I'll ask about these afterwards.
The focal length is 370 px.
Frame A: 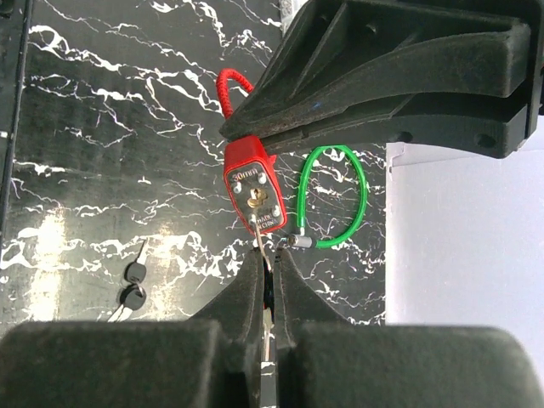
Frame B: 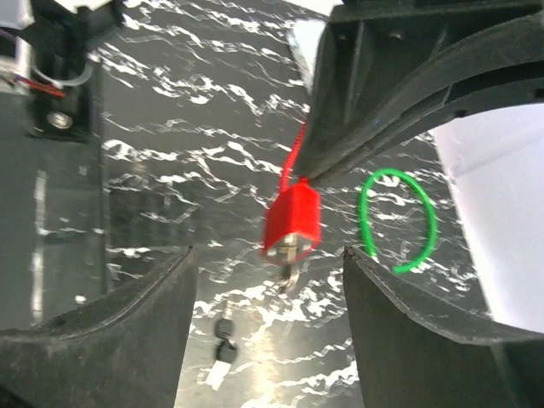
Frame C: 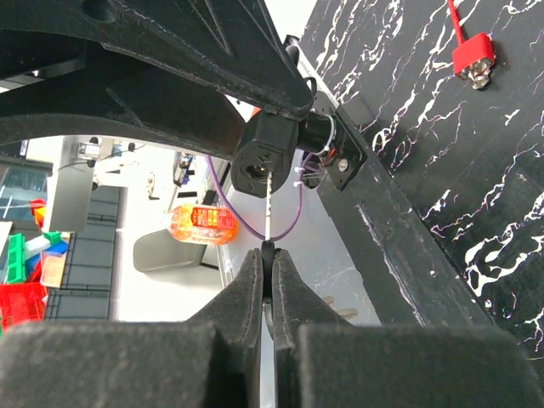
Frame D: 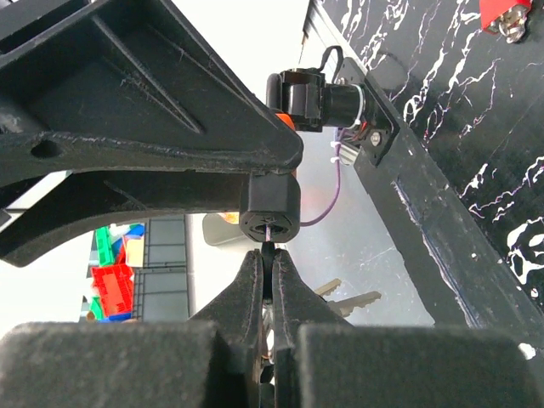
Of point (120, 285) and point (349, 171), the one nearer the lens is point (349, 171).
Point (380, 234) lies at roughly 509 millimeters from the camera.
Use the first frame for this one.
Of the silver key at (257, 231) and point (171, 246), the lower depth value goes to the silver key at (257, 231).
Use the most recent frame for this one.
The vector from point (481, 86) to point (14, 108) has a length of 367 millimeters.
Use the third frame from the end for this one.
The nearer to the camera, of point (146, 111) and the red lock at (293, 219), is the red lock at (293, 219).
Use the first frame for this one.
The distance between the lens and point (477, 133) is 141 millimeters.
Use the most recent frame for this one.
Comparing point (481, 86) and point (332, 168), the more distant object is point (332, 168).
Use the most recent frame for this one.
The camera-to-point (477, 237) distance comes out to 348 millimeters.
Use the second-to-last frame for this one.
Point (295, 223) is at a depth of 631 millimeters.
